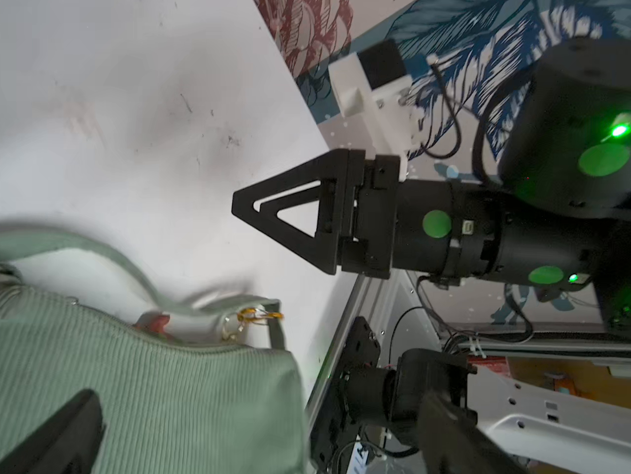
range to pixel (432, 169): 0.60 metres.
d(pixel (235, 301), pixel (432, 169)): 0.41 metres.
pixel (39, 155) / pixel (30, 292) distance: 0.09 metres.
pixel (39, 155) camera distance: 0.21 metres.
